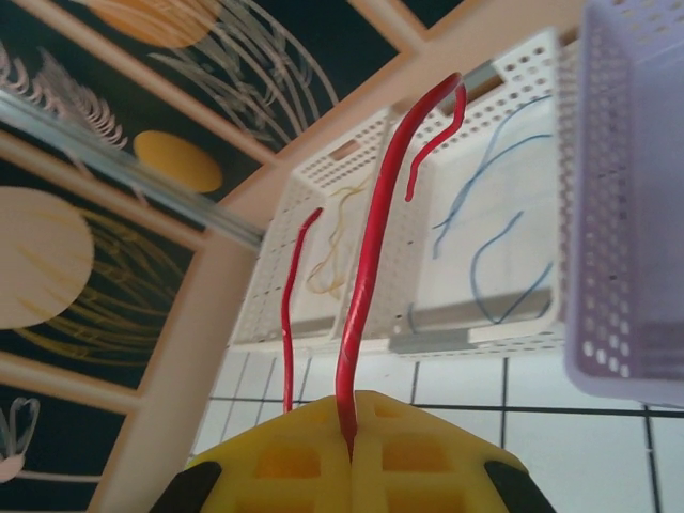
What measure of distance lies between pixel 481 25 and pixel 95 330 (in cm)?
78.6

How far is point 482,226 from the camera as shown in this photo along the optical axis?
443 millimetres

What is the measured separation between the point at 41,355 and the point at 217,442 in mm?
337

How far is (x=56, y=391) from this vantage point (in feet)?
2.328

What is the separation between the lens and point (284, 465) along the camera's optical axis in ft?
0.234

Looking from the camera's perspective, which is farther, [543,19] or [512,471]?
[543,19]

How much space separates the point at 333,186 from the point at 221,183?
0.269m

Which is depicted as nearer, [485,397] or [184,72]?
[485,397]

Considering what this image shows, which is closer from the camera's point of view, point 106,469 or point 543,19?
point 543,19

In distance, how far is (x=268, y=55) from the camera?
0.578 metres

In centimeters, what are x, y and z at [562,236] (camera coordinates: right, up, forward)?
(14.4, 1.6, 27.3)

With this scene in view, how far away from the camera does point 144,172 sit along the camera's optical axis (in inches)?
34.35

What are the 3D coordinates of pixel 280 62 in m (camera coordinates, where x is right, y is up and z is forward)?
(-0.085, 0.276, 0.585)

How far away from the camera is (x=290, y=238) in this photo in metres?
0.742

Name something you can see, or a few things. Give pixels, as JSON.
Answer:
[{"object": "red cables", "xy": [362, 278]}]

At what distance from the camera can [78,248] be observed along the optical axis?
786 millimetres

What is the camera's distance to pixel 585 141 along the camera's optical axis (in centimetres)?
30.0

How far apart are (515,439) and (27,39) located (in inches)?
32.93
